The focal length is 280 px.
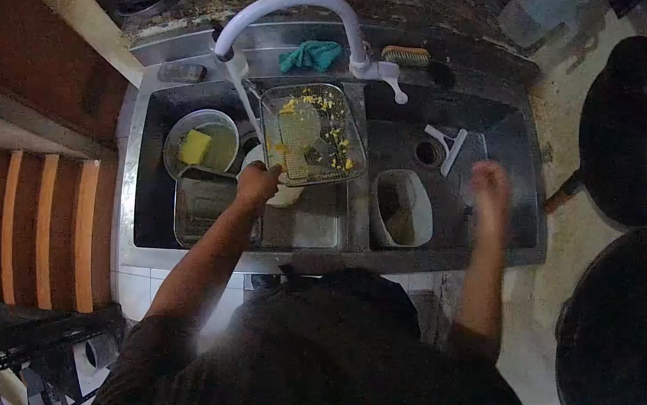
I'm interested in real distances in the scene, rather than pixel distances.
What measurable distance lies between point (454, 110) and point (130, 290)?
188.6cm

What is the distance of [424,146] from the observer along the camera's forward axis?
0.859 metres

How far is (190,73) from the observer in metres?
0.584

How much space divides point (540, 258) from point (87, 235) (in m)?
2.088

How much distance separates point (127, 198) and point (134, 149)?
127mm

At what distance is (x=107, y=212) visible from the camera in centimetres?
135.6

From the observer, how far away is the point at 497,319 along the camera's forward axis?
1.246 ft

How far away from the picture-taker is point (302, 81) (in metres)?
0.636

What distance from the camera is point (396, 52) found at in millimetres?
620

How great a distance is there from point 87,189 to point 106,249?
404 millimetres

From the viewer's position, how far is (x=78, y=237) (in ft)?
3.718

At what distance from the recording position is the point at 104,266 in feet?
4.146

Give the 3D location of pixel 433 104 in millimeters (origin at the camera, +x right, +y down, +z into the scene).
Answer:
(350, -312, 780)

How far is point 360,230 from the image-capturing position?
61.5 centimetres

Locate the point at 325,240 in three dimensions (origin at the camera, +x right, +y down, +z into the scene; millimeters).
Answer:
(6, 111, 791)

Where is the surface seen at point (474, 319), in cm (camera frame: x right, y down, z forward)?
(26.6, 19.5, 39.2)

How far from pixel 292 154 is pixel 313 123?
4.44 inches
